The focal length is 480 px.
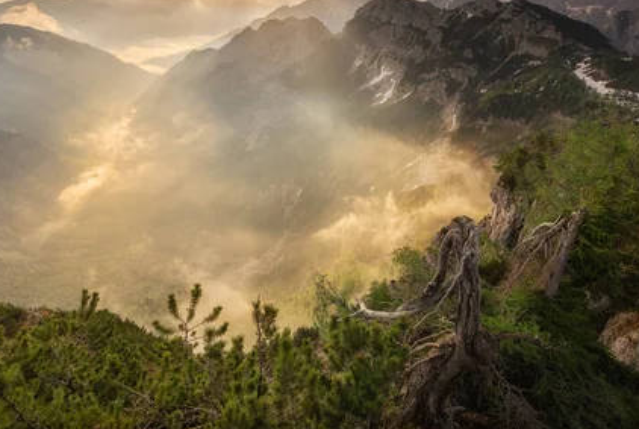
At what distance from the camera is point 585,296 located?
852 inches

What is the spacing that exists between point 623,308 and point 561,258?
24880mm

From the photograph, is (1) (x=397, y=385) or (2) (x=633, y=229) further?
(2) (x=633, y=229)

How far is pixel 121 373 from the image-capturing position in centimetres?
1867

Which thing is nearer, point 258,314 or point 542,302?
point 258,314

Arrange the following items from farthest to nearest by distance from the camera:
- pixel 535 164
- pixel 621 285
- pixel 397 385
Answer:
pixel 535 164, pixel 621 285, pixel 397 385

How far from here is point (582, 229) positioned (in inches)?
858

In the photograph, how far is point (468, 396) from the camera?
50.8 ft

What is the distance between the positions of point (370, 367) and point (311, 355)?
2.33 meters

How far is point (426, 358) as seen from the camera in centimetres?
1388

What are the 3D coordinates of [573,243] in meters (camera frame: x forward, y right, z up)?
(21.32, 11.35, -1.26)

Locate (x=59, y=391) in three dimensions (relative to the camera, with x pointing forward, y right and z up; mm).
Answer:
(15411, -7875, -5343)

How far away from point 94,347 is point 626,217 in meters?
29.2

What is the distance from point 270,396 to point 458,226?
21.5 feet

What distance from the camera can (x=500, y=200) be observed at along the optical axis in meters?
69.5

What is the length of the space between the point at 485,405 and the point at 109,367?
13.9 meters

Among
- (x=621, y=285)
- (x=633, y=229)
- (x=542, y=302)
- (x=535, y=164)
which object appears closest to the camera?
(x=542, y=302)

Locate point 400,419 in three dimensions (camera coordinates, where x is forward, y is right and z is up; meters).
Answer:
(14.49, 2.39, -5.93)

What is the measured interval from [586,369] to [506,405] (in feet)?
14.0

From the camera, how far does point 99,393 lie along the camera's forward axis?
18.4 m

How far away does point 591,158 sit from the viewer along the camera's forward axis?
38.2 metres

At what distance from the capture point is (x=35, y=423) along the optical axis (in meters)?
15.1
